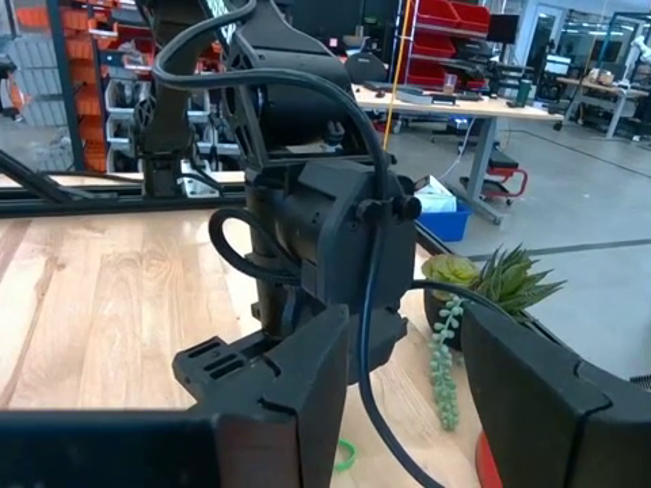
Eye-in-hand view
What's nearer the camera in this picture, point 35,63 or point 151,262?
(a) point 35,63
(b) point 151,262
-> (b) point 151,262
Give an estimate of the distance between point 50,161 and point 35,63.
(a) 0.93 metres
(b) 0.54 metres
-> (b) 0.54 metres
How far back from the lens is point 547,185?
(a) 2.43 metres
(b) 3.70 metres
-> (b) 3.70 metres
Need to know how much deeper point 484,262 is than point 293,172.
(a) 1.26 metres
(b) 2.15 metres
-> (b) 2.15 metres
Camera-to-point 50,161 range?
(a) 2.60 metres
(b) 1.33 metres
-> (a) 2.60 metres
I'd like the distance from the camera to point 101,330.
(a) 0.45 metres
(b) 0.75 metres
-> (a) 0.45 metres
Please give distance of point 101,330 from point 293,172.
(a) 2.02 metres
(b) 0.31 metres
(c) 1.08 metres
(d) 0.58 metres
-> (b) 0.31 metres
